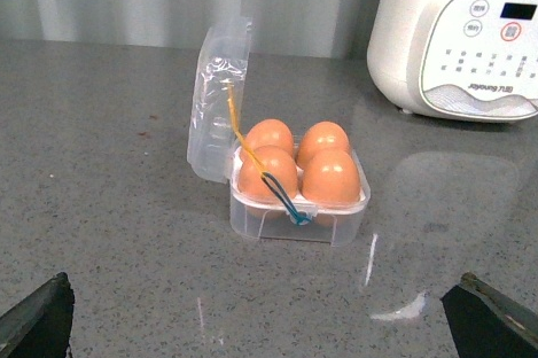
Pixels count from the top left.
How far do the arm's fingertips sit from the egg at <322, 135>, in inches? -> Roughly 10.3 inches.
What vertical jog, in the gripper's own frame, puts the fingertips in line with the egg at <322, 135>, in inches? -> 2.6 inches down.
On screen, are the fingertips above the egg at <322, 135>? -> No.
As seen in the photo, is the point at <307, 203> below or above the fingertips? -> Above.
